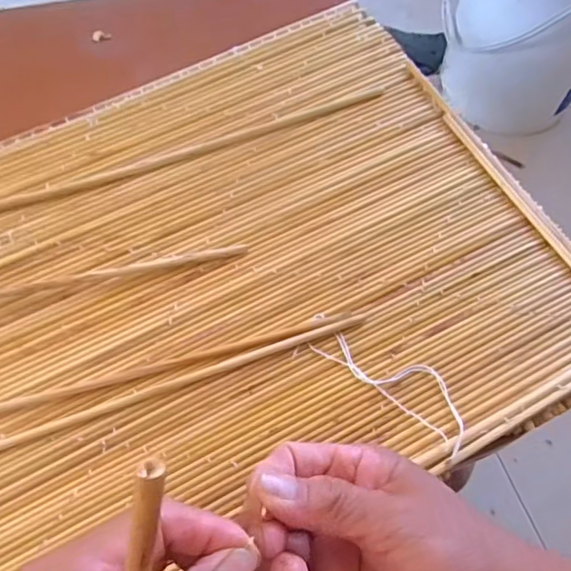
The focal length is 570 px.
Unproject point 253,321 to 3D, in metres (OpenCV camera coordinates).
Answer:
(-0.023, 0.027, 0.421)

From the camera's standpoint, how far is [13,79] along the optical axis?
583mm

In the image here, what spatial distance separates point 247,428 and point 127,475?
82mm

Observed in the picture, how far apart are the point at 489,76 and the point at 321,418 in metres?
0.877

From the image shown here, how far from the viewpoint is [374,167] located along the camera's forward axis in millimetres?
495

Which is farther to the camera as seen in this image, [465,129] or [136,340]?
[465,129]

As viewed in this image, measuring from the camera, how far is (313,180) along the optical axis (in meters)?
0.491

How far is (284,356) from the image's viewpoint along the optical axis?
0.405 meters

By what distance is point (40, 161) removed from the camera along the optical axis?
1.644 feet

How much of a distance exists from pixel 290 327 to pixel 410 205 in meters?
0.153

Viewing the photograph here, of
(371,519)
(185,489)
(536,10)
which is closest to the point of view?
(371,519)

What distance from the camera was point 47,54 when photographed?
1.947 ft

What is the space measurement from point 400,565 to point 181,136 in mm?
411

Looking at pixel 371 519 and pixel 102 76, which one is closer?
pixel 371 519

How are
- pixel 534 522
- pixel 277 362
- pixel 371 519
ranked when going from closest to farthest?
pixel 371 519 < pixel 277 362 < pixel 534 522

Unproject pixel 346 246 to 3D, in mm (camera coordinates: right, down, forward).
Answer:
(49, -31, 457)

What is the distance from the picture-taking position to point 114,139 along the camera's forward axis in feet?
1.693

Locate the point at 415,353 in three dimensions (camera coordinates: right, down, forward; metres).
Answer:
(0.095, 0.050, 0.407)

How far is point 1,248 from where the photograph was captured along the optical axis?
0.456 m

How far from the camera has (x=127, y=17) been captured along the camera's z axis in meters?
0.605

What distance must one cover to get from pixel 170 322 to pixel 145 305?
0.024 metres

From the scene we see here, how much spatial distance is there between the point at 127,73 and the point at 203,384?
1.223 ft

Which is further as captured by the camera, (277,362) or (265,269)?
(265,269)
